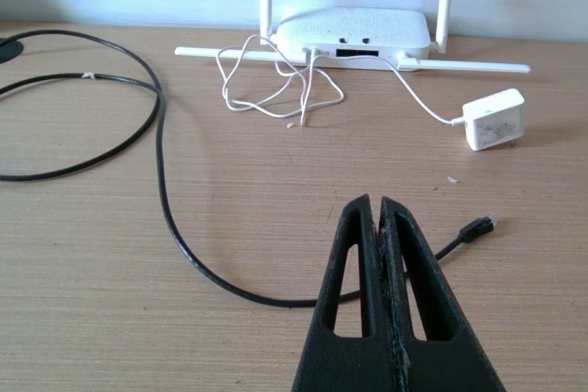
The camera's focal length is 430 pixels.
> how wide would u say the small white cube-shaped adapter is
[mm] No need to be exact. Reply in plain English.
I'd put it at 57 mm.
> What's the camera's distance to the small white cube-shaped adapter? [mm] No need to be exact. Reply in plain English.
Depth: 427 mm.
